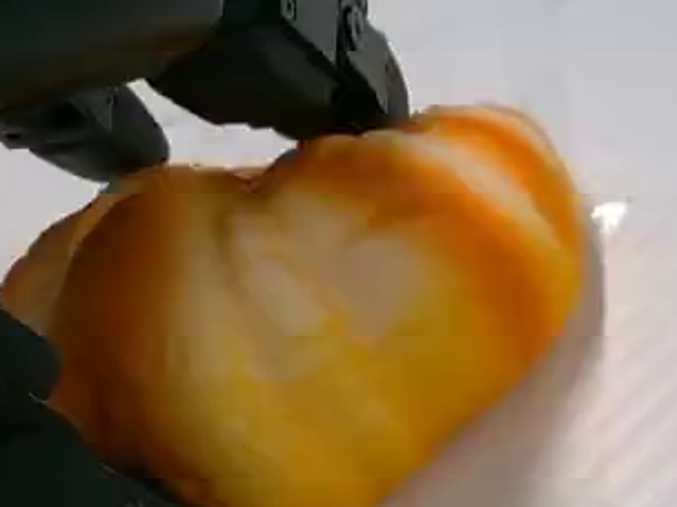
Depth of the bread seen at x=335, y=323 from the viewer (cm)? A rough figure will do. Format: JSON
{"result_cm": 13}

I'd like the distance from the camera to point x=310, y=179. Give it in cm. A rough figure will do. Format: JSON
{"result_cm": 13}

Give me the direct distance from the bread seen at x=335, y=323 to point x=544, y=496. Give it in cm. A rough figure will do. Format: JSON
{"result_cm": 4}

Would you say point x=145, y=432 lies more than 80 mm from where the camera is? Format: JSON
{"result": true}

